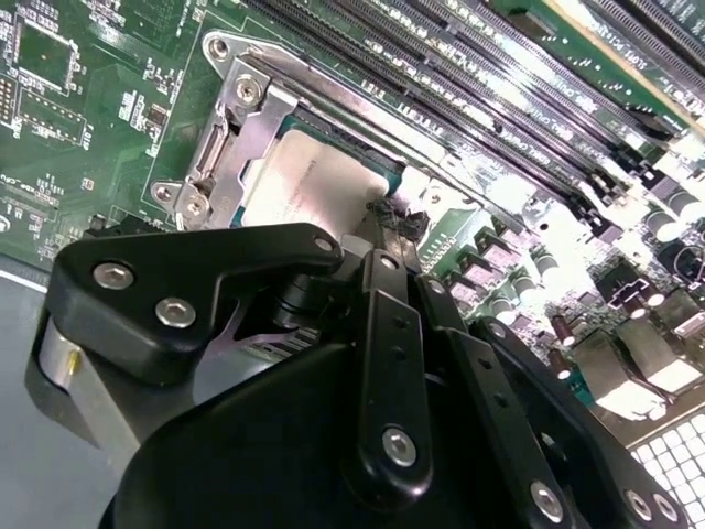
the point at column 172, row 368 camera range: 7 centimeters.
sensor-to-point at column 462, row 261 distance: 17 centimeters.
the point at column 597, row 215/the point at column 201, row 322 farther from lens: The point at column 597, row 215.
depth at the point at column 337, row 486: 6 centimeters.
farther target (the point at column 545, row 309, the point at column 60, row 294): The point at column 545, row 309.
